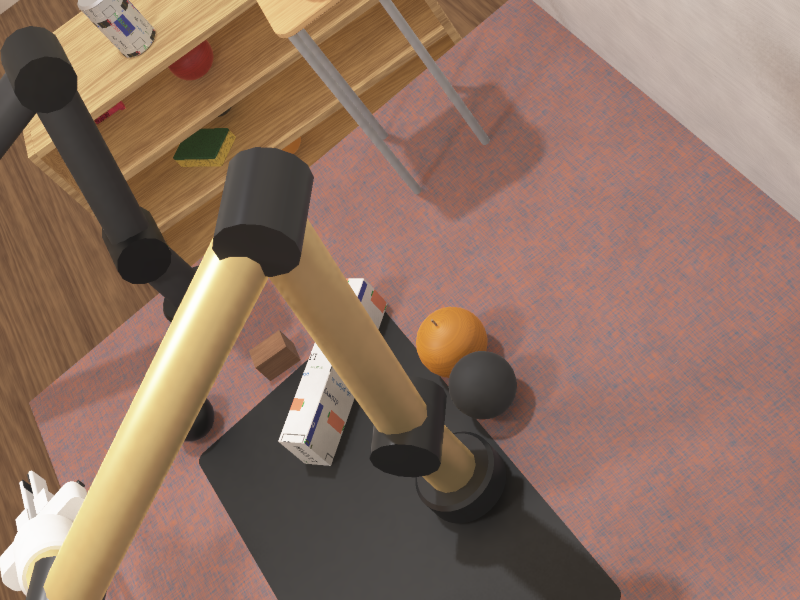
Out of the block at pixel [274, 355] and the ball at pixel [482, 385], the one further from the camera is the block.
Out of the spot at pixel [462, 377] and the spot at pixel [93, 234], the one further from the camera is the spot at pixel [93, 234].
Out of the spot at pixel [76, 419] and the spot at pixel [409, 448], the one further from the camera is the spot at pixel [76, 419].
